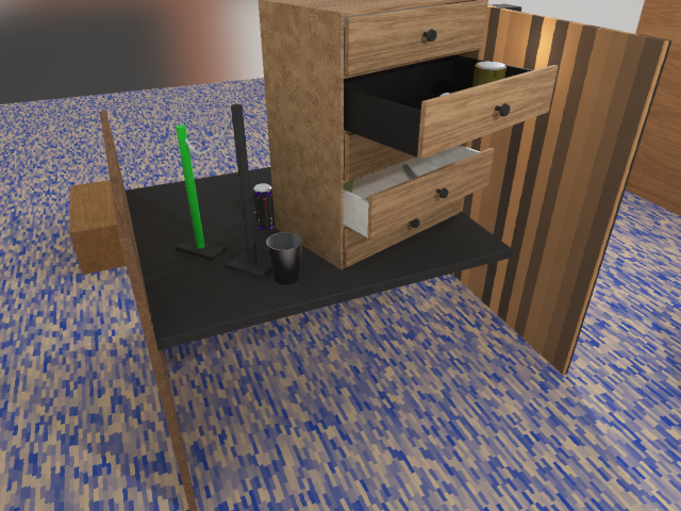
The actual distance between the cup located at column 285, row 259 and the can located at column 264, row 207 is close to 30 centimetres.
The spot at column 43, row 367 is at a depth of 198 centimetres.
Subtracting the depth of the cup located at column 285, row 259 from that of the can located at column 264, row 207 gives 25 centimetres.
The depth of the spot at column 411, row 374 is 195 centimetres.
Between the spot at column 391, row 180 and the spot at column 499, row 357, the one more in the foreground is the spot at column 391, row 180.
